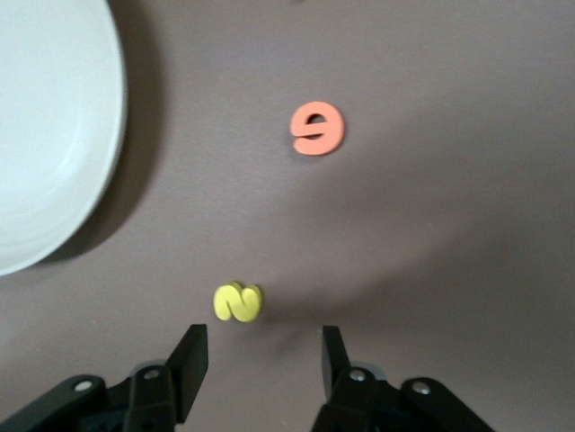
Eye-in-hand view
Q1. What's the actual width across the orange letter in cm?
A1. 2.6 centimeters

